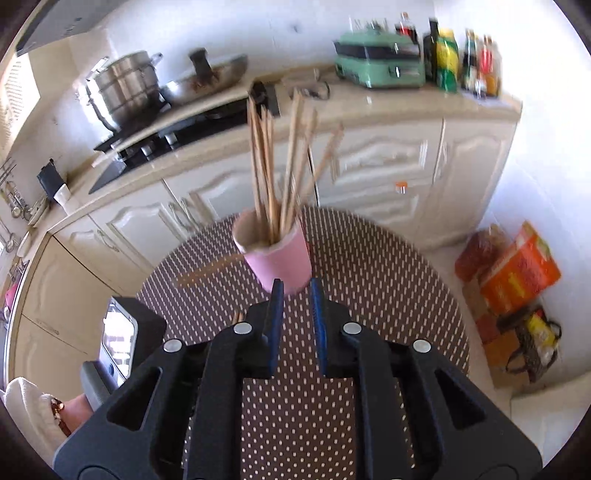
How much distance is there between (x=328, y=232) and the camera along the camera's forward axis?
373 mm

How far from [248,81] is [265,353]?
29.20 inches

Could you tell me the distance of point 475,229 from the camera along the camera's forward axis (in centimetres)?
90.2

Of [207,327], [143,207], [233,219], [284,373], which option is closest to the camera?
[284,373]

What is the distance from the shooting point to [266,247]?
29.5 centimetres

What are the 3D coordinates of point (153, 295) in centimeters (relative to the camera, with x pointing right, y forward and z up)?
(-26.7, 35.1, -12.5)

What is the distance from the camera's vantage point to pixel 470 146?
543mm

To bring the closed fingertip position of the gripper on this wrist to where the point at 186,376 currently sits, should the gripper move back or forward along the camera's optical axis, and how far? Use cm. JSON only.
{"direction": "back", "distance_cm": 7.1}

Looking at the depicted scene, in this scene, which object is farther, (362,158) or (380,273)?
(362,158)

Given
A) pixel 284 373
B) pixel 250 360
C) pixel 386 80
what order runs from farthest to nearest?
1. pixel 386 80
2. pixel 284 373
3. pixel 250 360

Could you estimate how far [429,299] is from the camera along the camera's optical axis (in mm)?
265

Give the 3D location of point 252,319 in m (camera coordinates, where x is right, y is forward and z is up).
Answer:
(-0.018, 0.088, -0.038)

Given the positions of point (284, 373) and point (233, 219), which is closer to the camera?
point (284, 373)

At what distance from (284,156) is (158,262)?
26.43 inches

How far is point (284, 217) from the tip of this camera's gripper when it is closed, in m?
0.144

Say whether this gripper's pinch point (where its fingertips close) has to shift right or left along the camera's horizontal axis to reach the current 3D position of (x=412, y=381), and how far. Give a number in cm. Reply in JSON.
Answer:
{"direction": "right", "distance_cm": 3.6}

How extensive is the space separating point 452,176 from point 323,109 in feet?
1.628

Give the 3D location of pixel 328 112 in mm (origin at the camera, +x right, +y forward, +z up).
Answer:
(76, 500, 281)

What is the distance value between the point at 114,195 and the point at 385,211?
88.5 cm

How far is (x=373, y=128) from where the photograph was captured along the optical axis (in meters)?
0.501

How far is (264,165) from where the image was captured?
0.829 feet

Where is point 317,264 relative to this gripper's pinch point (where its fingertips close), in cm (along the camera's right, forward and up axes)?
(2.9, 21.0, -1.9)

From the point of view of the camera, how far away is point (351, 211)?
714mm

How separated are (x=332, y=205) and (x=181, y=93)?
571 millimetres

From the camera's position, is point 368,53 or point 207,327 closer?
point 207,327

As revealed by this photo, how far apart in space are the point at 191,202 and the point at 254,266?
0.443m

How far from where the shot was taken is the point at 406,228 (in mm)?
820
